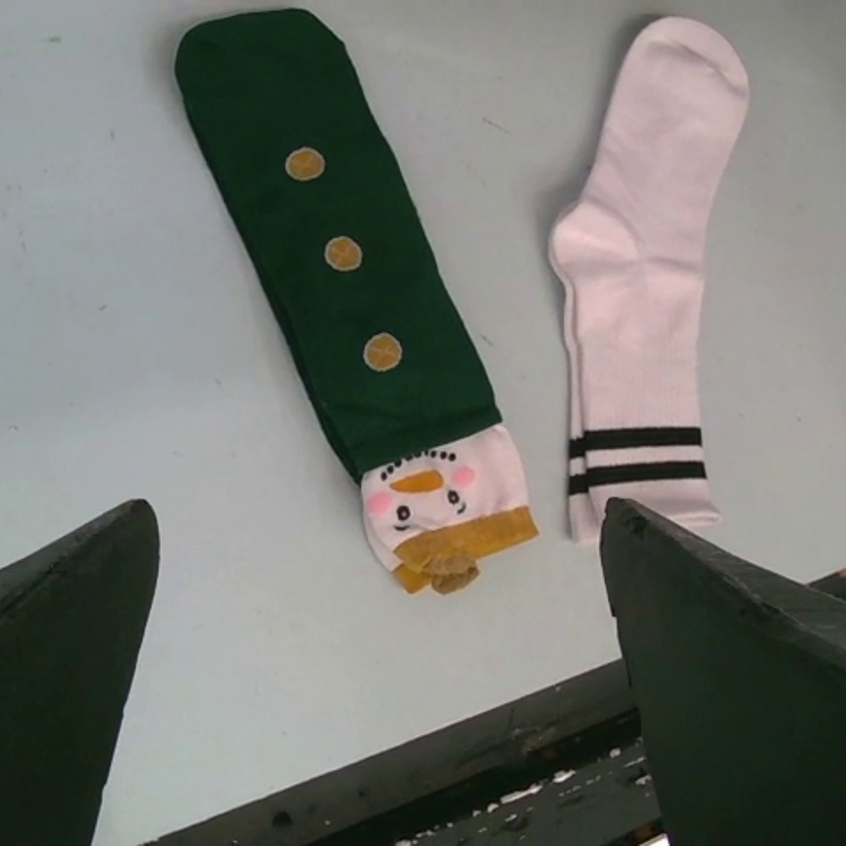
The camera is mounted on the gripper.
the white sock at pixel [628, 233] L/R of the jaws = Right
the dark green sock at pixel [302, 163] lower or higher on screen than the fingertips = Higher
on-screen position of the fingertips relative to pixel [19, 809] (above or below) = Above
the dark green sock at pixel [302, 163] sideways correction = Left 3.5 centimeters
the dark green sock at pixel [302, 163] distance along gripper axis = 22.7 centimeters
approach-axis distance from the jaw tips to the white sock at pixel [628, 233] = 24.3 centimeters
